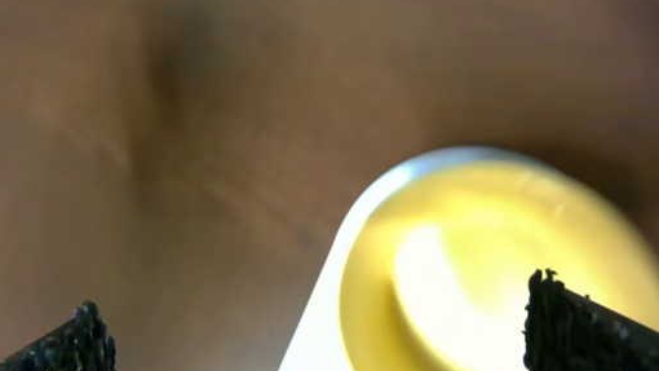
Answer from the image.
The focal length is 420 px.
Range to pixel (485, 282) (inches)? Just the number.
8.0
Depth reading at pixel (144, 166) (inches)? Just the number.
13.9
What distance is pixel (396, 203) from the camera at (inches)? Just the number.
7.3
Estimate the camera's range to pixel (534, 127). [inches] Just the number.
10.2
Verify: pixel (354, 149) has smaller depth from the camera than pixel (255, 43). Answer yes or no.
yes
